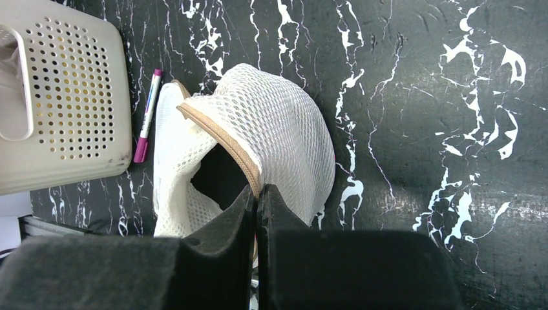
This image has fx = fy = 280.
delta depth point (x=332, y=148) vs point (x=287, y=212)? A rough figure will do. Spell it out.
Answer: One hundred forty-three millimetres.
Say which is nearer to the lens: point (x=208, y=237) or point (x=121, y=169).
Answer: Point (x=208, y=237).
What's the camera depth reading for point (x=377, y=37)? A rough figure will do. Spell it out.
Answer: Two hundred forty millimetres.
